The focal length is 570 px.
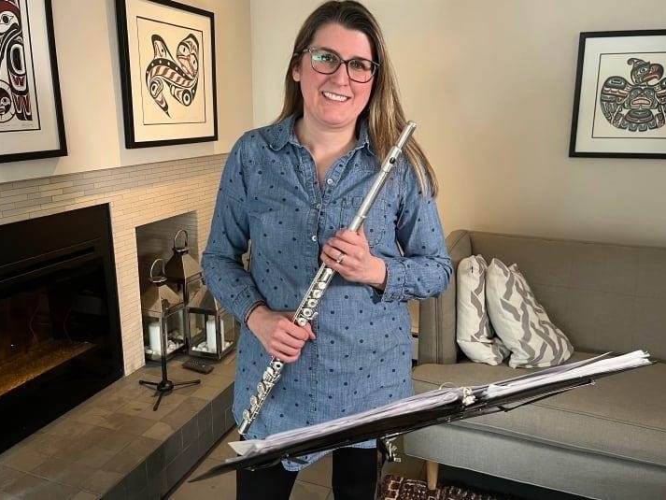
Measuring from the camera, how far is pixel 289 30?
3.06m

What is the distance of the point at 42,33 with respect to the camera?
1.82 meters

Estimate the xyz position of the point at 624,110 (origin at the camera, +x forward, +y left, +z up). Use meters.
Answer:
(2.51, -1.31, 0.63)

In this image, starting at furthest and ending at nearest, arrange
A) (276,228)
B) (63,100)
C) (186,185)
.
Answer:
(186,185)
(63,100)
(276,228)

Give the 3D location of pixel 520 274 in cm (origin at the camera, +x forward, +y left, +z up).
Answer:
(240, -80, -10)

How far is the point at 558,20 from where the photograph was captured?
2.55 metres

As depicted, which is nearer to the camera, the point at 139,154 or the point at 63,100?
the point at 63,100

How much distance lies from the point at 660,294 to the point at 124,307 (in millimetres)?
2210

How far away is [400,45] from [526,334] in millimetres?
1584

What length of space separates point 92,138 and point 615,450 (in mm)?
2091

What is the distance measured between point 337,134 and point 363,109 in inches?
3.3

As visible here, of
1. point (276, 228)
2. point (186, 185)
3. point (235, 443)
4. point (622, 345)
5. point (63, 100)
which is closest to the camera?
point (235, 443)

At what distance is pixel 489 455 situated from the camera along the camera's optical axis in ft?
6.55

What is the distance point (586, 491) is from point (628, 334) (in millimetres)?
711

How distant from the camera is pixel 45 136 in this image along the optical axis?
73.5 inches

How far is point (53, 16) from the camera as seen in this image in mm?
1874

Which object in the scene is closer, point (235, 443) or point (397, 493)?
point (235, 443)

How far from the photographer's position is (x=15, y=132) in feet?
5.79

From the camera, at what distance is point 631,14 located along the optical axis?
2.44 metres

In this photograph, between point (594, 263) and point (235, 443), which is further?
point (594, 263)

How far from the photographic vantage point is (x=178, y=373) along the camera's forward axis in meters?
2.55

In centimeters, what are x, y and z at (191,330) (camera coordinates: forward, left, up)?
(272, 67, -38)

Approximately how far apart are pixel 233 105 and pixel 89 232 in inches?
46.2
